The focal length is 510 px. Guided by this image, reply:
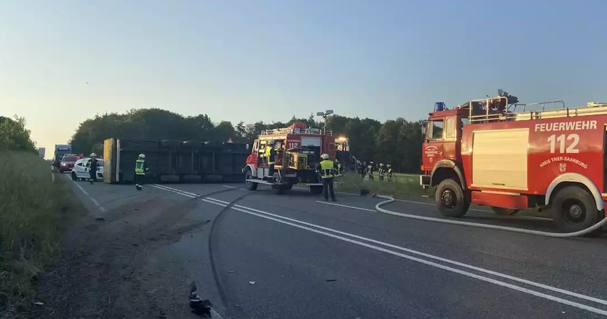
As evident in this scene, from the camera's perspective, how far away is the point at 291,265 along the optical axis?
7.22 m

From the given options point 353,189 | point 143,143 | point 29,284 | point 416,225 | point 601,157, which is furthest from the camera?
point 143,143

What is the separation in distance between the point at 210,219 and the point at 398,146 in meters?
51.7

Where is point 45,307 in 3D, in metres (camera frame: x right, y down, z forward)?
(-2.60, 1.49, 5.16)

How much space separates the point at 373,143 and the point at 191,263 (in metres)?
62.0

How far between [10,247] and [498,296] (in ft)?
19.5

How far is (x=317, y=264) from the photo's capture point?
7298mm

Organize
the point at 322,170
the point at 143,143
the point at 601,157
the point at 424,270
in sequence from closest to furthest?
the point at 424,270, the point at 601,157, the point at 322,170, the point at 143,143

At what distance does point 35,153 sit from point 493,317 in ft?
155

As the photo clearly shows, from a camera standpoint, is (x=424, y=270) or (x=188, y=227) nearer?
(x=424, y=270)

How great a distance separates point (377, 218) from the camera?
12292 mm

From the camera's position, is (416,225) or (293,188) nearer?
(416,225)

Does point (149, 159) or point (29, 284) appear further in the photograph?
point (149, 159)

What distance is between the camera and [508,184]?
11214 millimetres

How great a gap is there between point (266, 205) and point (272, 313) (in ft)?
34.9

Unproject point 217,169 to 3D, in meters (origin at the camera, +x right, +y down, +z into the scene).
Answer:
(-5.05, 0.59, 29.85)

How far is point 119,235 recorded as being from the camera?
9.75 metres

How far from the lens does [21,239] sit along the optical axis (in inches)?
279

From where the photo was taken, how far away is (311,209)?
14.5 metres

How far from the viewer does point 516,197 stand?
11103 millimetres

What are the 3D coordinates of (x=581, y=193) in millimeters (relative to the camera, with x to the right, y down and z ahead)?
(5355, 661, 9675)

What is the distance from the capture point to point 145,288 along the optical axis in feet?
19.5

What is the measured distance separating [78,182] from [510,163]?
1030 inches
